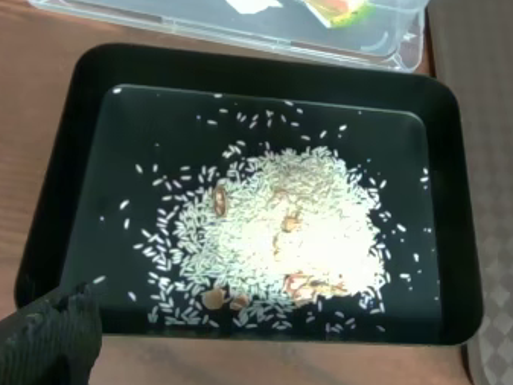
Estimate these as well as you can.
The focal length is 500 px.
- By how much, and which way, is the black tray seen at column 148, row 92 off to the side of the gripper?
- Left 4.6 inches
- how much further does the gripper need to advance to be level with the black tray seen at column 148, row 92
- 10.7 inches
